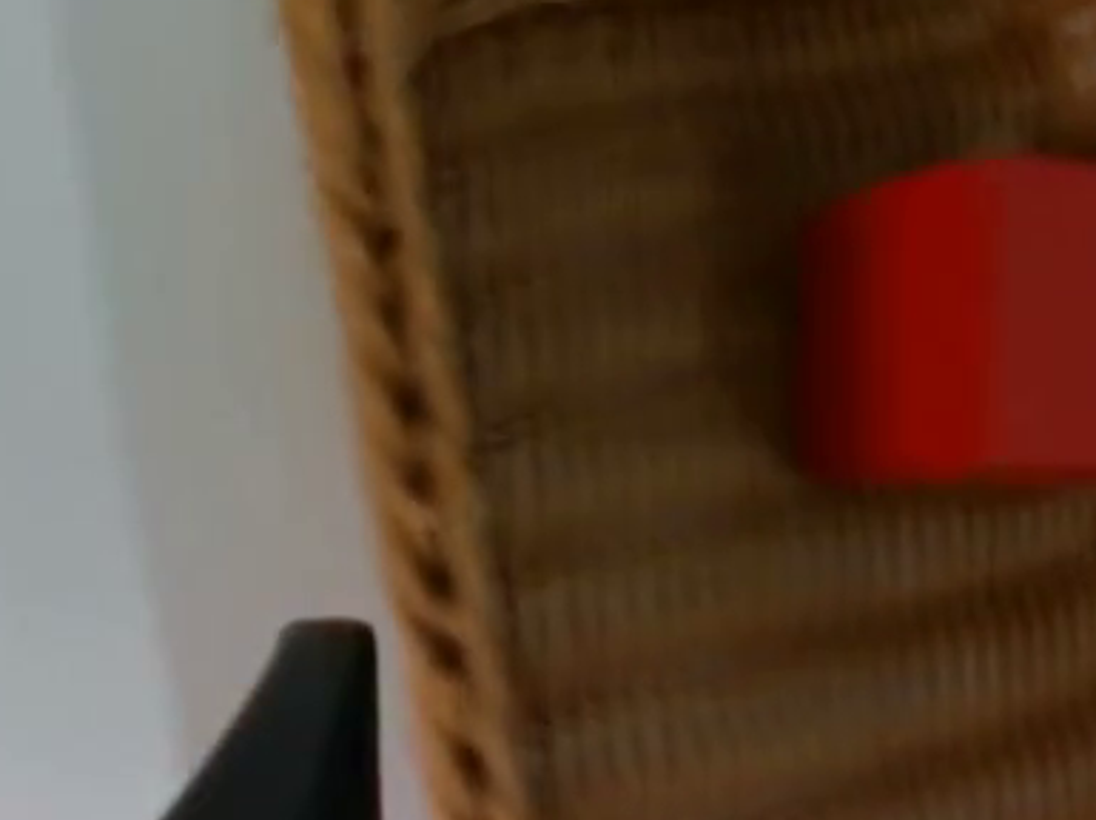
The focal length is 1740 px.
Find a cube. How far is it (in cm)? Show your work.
Pixel: (1014, 320)
Edge pixels: (1011, 157), (1023, 479)
Apparent size = sqrt((1023 - 1011)^2 + (479 - 157)^2) = 322 px
Actual size ≈ 5.0 cm
Depth = focal length * actual size / apparent size = 1740 * 5.0 / 322 = 27.0 cm
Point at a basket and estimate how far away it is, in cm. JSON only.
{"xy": [787, 400], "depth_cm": 31.4}
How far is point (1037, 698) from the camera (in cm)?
32.0
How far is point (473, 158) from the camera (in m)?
0.30
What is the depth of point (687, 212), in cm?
31.4
